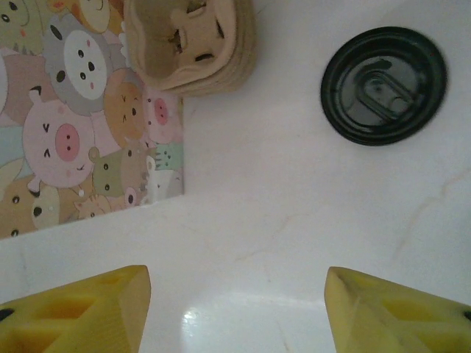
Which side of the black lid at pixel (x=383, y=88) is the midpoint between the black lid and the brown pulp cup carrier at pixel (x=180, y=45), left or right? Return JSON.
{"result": "left"}
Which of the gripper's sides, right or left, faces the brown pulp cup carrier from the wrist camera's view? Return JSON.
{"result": "left"}
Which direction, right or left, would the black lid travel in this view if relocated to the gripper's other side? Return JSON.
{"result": "left"}
